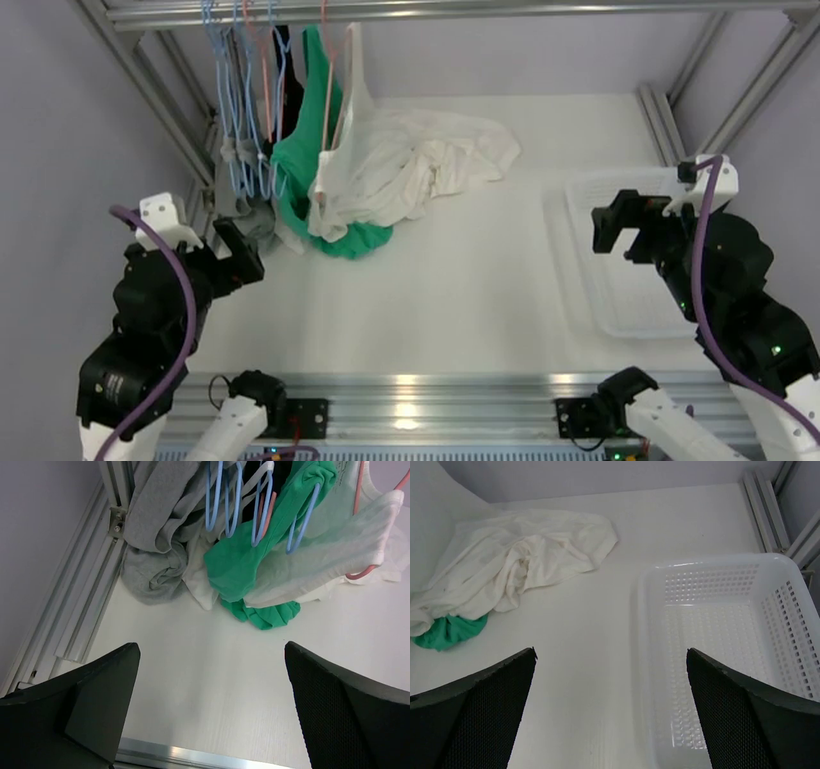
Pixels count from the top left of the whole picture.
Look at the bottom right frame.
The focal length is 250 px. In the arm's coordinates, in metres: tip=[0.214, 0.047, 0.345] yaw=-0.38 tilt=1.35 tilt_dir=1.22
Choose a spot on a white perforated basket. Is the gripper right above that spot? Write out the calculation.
White perforated basket: at (648, 673)
Spot straight below the gripper: (637, 713)
Gap right in the picture ≈ 0.023 m
Gap up in the picture ≈ 0.045 m
Picture right, in the arm's axes = (cos(yaw), sin(yaw)) = (cos(-0.38), sin(-0.38)) = (0.929, -0.371)
Picture up, in the arm's axes = (-sin(yaw), cos(yaw)) = (0.371, 0.929)
Move = gap right · picture right + gap up · picture up = 0.023 · (0.929, -0.371) + 0.045 · (0.371, 0.929) = (0.038, 0.033) m
New position = tip + move = (0.214, 0.047) + (0.038, 0.033) = (0.252, 0.080) m
Distance to move = √(0.038² + 0.033²) = 0.050 m
Lined up (within 0.02 m)? 0.050 ≥ 0.02, so no
